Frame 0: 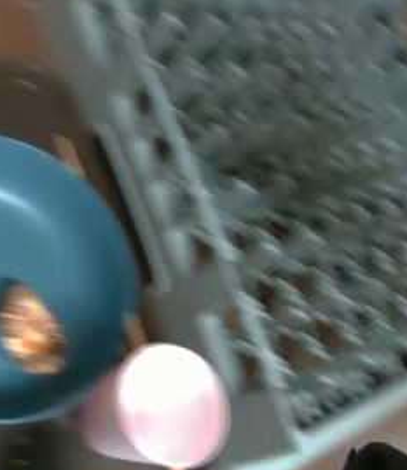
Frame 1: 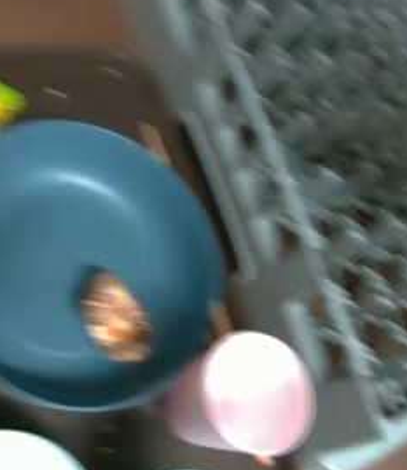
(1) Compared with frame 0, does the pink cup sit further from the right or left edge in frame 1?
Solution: left
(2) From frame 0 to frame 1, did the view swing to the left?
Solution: yes
